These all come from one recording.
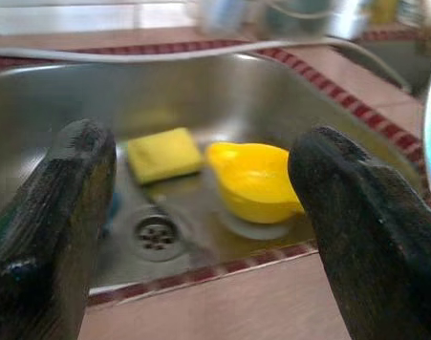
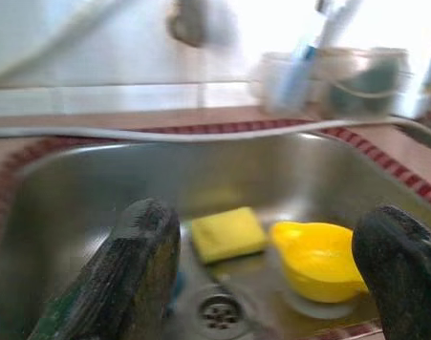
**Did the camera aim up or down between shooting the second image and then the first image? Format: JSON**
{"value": "down"}

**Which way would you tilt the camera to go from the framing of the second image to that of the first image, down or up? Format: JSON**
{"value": "down"}

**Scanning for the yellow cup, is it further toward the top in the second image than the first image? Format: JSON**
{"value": "no"}

